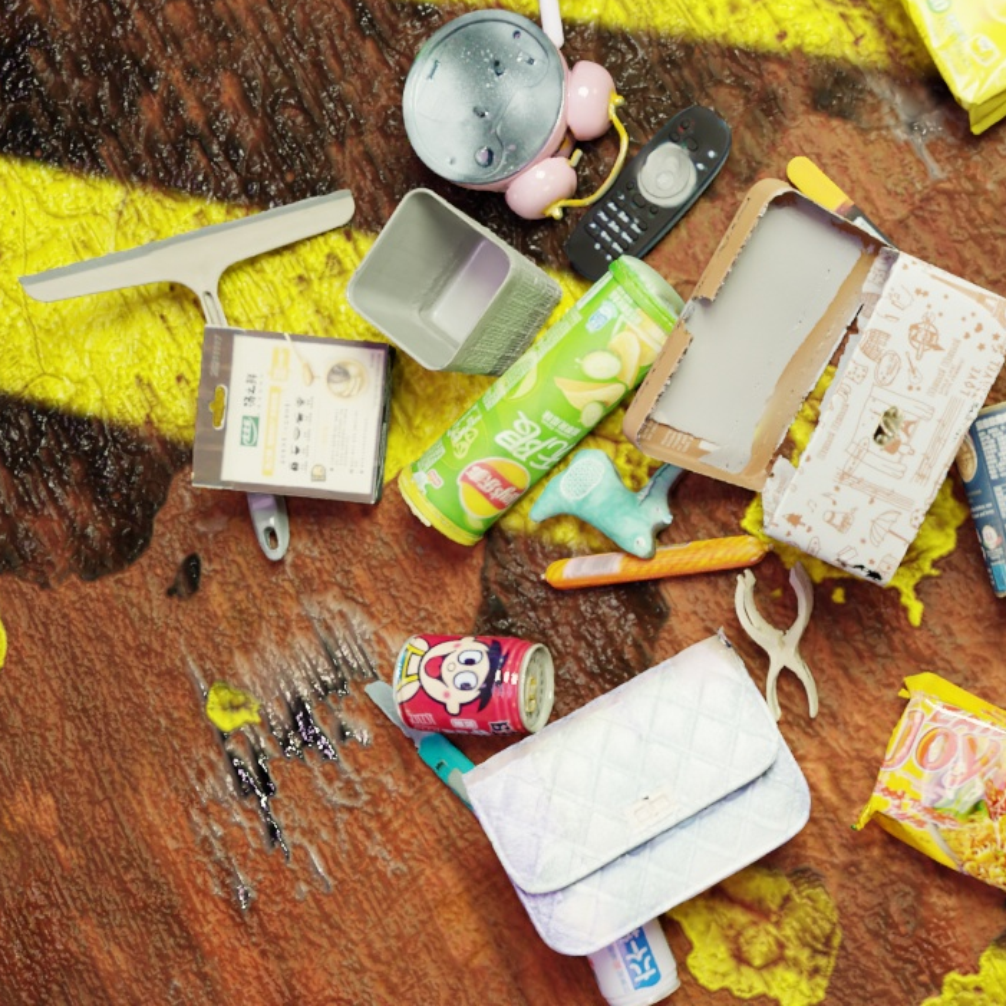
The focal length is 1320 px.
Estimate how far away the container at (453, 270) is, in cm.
87.1
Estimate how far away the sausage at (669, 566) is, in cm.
87.8
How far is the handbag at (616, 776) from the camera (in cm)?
81.8
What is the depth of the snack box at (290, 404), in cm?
92.3
